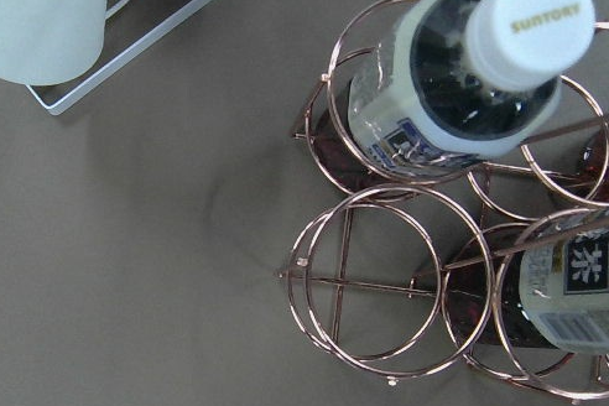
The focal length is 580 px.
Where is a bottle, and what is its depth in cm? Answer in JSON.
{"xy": [461, 84], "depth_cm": 19.8}
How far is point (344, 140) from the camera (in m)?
0.26
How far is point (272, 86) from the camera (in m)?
0.37
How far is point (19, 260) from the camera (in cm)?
36.0
